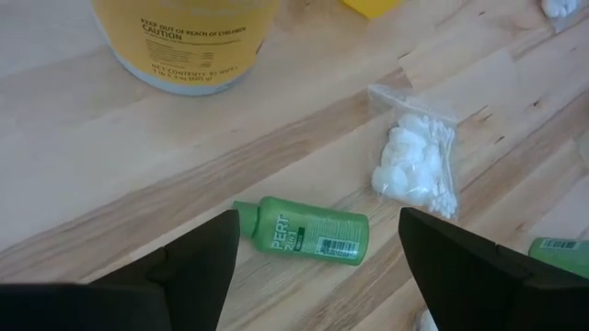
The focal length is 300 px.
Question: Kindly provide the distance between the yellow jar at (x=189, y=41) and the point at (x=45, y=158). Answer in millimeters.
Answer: 124

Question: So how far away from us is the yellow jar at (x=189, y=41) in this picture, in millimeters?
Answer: 148

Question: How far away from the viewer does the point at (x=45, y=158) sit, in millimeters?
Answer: 185

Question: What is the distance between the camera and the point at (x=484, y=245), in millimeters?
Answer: 75

